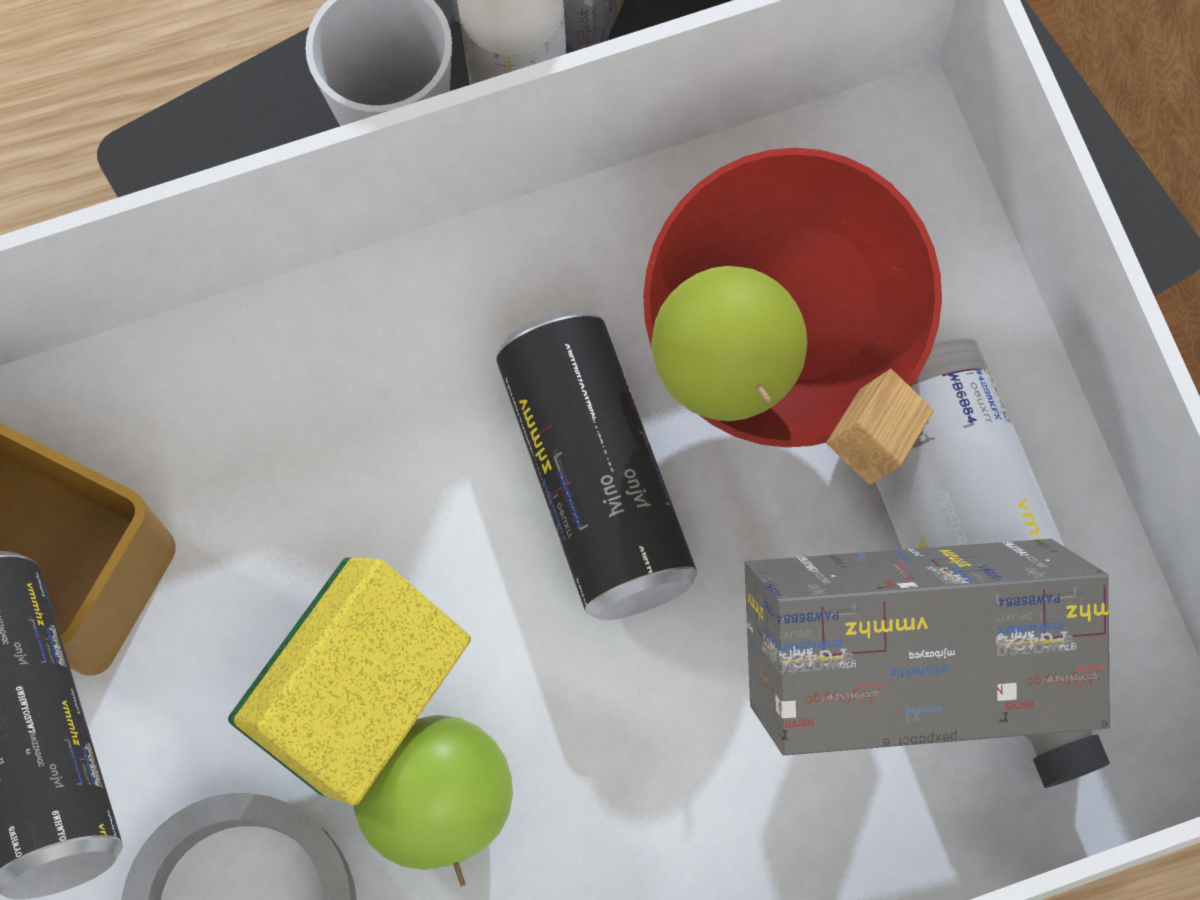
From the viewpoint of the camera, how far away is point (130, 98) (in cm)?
106.5

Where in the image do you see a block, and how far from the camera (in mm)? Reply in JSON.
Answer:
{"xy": [880, 427], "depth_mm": 889}

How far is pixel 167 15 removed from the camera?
1.078 m

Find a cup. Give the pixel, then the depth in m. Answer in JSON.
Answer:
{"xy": [378, 55], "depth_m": 1.019}

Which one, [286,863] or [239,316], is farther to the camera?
[239,316]

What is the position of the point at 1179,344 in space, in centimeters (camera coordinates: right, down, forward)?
(51.4, -9.4, 191.1)

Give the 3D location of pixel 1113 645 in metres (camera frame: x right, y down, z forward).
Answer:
(0.233, 0.089, 0.977)

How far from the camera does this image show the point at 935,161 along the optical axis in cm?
104.7

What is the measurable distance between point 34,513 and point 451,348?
0.208 m

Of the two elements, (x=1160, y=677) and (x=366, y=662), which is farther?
(x=1160, y=677)

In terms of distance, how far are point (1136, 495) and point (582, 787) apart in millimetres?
286

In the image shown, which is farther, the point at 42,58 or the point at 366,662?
the point at 42,58

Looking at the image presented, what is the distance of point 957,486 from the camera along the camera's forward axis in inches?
36.69

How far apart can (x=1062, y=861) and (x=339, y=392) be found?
1.291ft

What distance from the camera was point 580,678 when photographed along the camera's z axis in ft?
3.201

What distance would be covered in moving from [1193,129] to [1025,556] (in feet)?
3.250

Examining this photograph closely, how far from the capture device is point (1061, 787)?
95.9 cm

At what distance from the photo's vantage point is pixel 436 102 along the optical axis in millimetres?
930

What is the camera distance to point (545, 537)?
0.995 m
